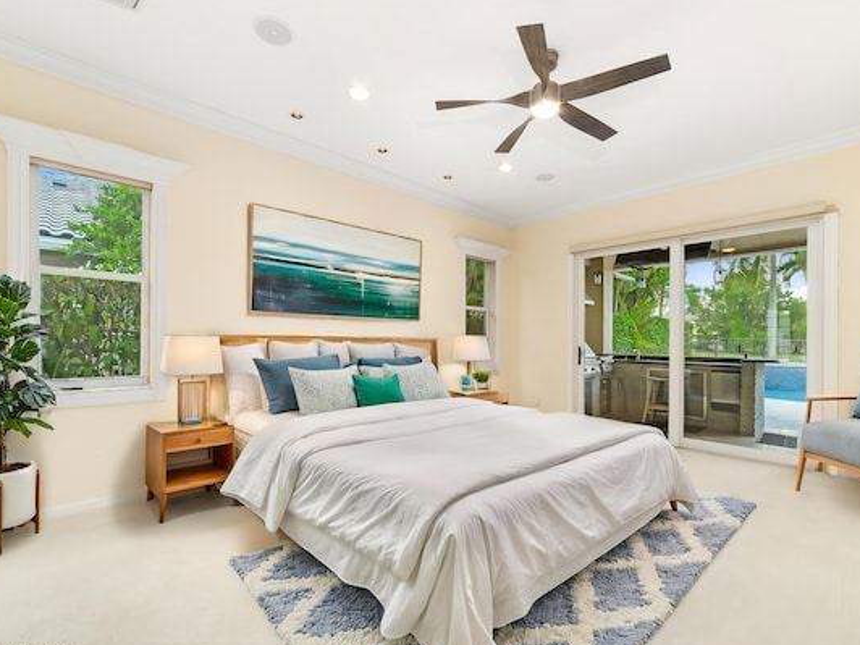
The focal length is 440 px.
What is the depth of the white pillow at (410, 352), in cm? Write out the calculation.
Endpoints: (395, 348), (431, 354)
Real size ≈ 36.2 cm
Size in the image = √((431 - 395)² + (354 - 348)²) = 36 px
Depth = focal length · real size / size in the image = 440 · 36.2 / 36 = 442.4 cm
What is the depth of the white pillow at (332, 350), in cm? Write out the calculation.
Endpoints: (318, 353), (349, 353)
Real size ≈ 27.5 cm
Size in the image = 349 - 318 = 31 px
Depth = focal length · real size / size in the image = 440 · 27.5 / 31 = 390.3 cm
